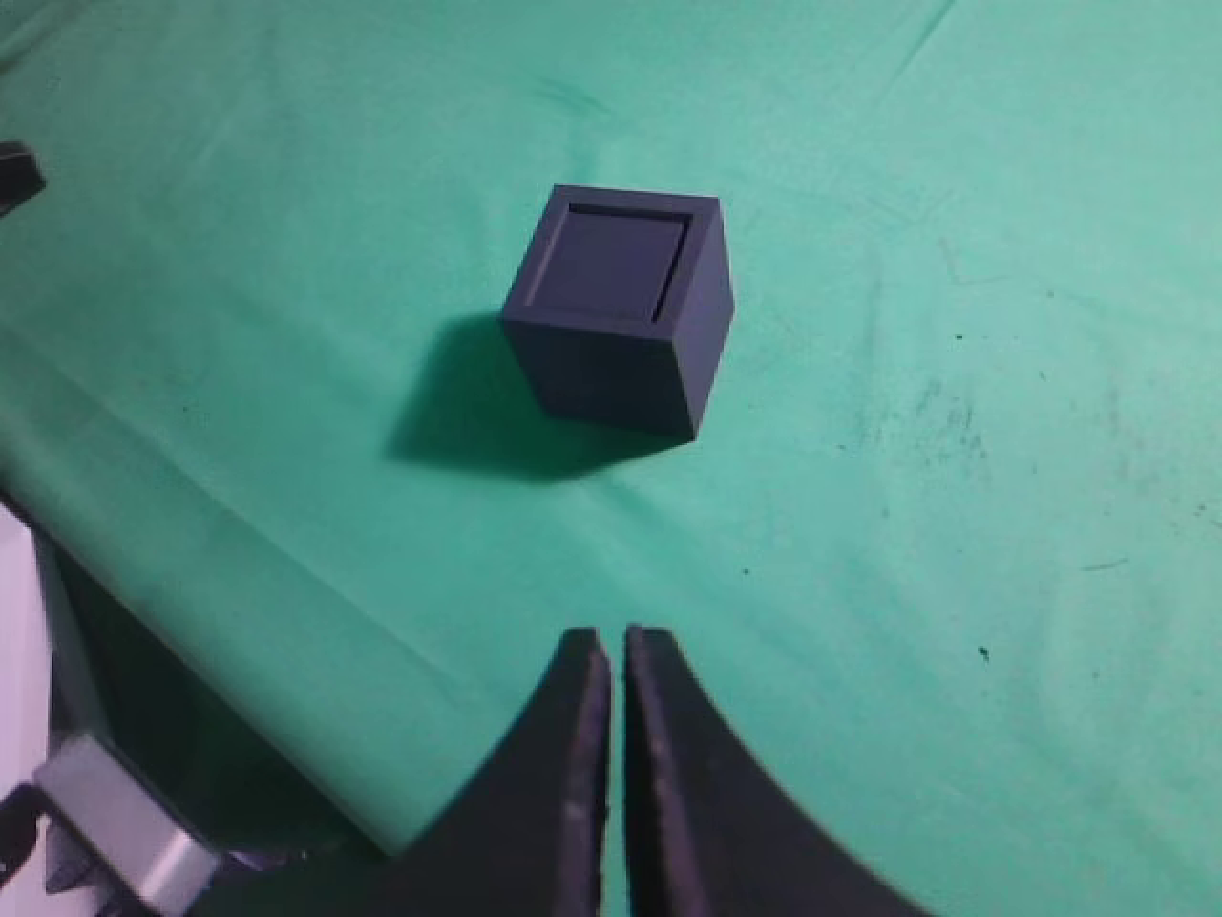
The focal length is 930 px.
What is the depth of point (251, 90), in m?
0.668
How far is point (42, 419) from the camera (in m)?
0.545
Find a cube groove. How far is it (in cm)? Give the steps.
Pixel: (611, 264)
Endpoints: (552, 256), (670, 272)
Span in the image = sqrt((670 - 552)**2 + (272 - 256)**2) = 119 px
Actual span ~ 5.5 cm
Distance = focal length * actual span / span in the image = 930 * 5.5 / 119 = 43.0 cm
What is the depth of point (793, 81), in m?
0.560
